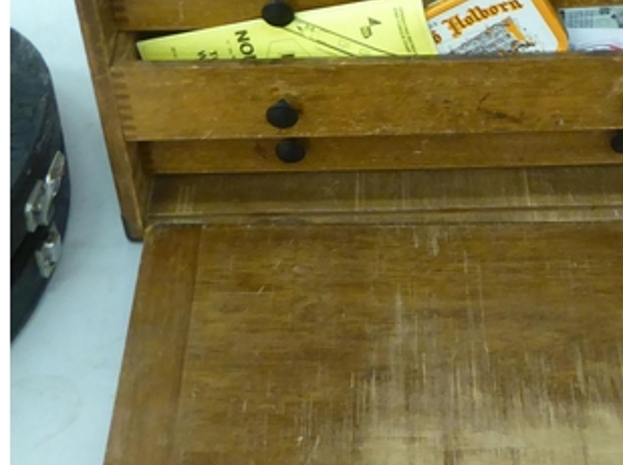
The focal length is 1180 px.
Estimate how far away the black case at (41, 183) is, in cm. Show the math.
Edges: (13, 27), (15, 337)
Real size ≈ 27.4 cm
Size in the image = √((15 − 13)² + (337 − 27)²) = 310 px
Depth = focal length × real size ÷ size in the image = 1180 × 27.4 ÷ 310 = 104.3 cm
